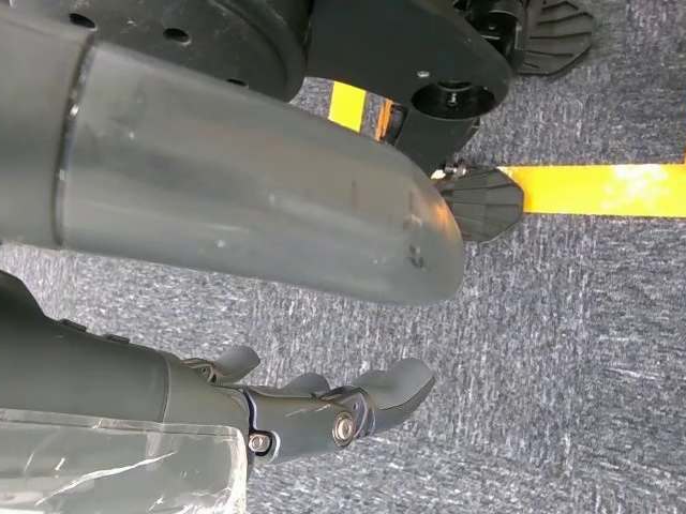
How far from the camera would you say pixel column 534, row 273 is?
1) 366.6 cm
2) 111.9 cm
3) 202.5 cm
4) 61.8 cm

4

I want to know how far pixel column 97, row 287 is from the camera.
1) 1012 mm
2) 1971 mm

1

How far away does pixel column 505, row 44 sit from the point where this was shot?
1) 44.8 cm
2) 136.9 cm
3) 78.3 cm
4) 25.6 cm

4

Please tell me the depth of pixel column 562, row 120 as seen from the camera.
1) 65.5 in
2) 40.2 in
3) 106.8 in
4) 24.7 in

4

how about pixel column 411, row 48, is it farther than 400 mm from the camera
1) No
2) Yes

1

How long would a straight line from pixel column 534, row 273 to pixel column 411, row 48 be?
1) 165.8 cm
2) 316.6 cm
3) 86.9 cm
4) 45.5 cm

4

